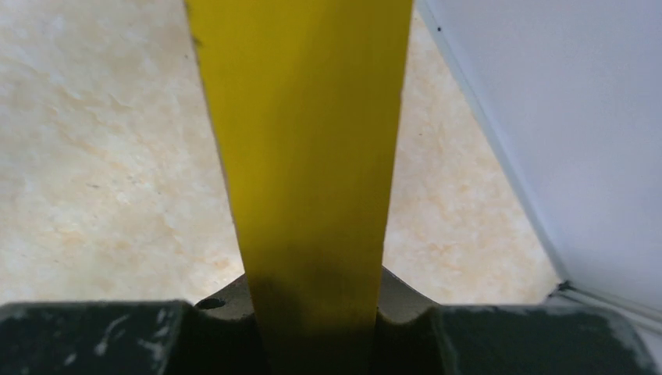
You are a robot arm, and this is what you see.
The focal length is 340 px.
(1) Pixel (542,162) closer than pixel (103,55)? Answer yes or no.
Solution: no
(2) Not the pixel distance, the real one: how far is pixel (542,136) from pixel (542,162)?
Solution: That's roughly 0.051m.
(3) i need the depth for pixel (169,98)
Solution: About 0.378m.
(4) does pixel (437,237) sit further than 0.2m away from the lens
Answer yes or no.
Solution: yes
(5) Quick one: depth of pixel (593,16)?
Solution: I'd say 0.337m.
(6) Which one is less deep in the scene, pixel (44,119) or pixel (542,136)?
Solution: Pixel (44,119), by the look of it.
